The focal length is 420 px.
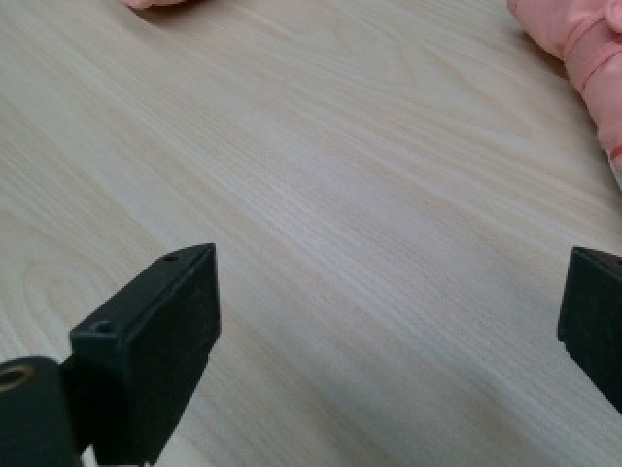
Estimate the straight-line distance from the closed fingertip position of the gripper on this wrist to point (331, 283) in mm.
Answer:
35

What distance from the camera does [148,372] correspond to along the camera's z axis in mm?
69

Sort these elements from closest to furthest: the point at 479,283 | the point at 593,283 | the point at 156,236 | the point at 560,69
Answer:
the point at 593,283 < the point at 479,283 < the point at 156,236 < the point at 560,69

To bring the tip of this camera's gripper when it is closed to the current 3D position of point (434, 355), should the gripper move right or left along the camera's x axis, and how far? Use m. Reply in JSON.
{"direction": "right", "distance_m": 0.019}

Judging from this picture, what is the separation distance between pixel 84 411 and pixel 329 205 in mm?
110

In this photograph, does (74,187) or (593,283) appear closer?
(593,283)

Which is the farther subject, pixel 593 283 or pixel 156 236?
pixel 156 236

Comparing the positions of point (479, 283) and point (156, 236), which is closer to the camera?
point (479, 283)

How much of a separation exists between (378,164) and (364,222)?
2.9cm

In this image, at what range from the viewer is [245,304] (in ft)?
0.468

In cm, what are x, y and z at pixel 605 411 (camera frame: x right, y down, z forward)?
(8.3, 5.0, 11.1)

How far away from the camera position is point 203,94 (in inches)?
7.99

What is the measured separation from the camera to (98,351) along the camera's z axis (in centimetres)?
6.3

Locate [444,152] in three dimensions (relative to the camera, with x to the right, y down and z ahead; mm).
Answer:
(54, -33, 168)

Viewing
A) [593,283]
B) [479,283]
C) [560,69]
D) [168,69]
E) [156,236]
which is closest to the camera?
[593,283]

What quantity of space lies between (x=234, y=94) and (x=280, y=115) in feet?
0.091

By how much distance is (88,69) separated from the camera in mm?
223

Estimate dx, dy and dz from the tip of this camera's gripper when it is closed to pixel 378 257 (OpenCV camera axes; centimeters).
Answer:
(0.5, 0.2, 3.5)

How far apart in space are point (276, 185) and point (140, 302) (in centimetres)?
10.2

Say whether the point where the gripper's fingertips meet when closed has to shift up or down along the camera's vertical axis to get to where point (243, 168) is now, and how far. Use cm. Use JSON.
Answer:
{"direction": "up", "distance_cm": 3.3}

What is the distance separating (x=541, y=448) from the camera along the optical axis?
109 mm

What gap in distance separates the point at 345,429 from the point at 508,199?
0.325 ft

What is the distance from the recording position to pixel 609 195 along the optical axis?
14.8cm

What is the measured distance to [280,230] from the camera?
15.7 centimetres

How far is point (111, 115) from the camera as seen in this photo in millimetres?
201

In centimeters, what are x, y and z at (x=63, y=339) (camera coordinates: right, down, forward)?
(-8.0, 3.4, 14.4)

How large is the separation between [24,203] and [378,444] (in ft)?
0.535
